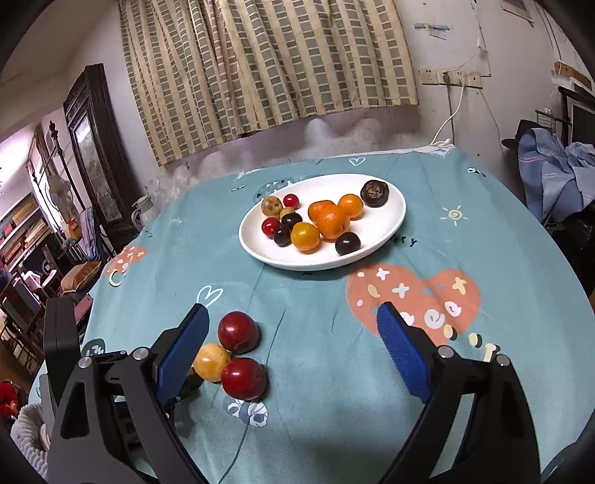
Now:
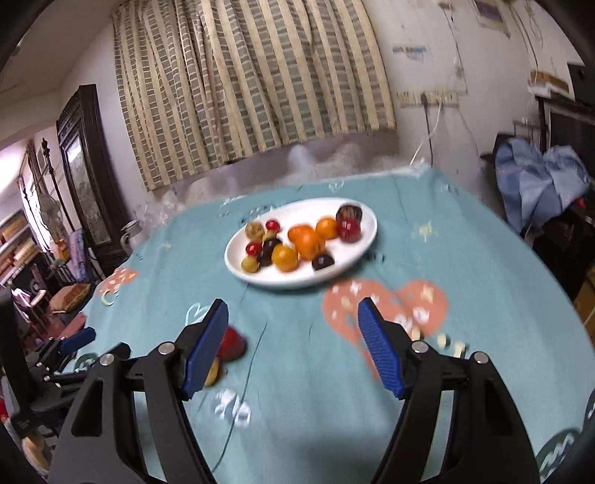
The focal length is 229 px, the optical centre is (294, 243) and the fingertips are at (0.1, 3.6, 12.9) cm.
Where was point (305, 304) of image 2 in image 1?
[328, 289]
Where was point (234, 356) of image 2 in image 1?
[248, 346]
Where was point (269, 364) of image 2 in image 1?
[288, 356]
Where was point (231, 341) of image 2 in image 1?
[244, 330]
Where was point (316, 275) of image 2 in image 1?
[339, 258]
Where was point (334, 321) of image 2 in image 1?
[359, 311]
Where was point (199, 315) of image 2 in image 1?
[209, 298]
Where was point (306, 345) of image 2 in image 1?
[329, 336]
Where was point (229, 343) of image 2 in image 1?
[241, 332]
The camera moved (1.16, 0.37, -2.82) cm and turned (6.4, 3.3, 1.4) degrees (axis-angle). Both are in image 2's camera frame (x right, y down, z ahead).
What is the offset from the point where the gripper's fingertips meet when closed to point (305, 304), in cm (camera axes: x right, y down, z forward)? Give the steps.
Same point in image 1: (328, 289)
Lens distortion: small
Corrected for the turn = (328, 289) rotated by (-6.4, -3.3, -1.4) degrees = (317, 315)
Shift in x = 317 − 305 = 12 px
Pixels from centre = 317 − 294 = 23 px
Depth = (focal length × move right − pixels from centre × move ahead) ÷ shift = (229 × 1.16 − 23 × (-2.82)) ÷ 12 = (265.64 − (-64.86)) ÷ 12 = 330.5 ÷ 12 = 27.5 cm
Right of the camera ≈ 1.4 cm
Down from the camera ≈ 7.6 cm
Offset = (right, down, depth) − fingertips = (1.4, 7.6, 27.5) − (0.1, 3.6, 12.9) = (1.3, 4.0, 14.6) cm
If I closed now, would that point be between the fingertips? no
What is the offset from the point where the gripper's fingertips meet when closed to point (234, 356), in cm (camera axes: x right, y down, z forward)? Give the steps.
Same point in image 1: (248, 346)
Lens distortion: too large to triangulate
Depth by eye ≈ 21.8 cm
Right of the camera ≈ -6.5 cm
Down from the camera ≈ 12.1 cm
Offset = (right, down, depth) − fingertips = (-6.5, 12.1, 21.8) − (0.1, 3.6, 12.9) = (-6.6, 8.5, 8.9) cm
If I closed now, would that point be between the fingertips? no
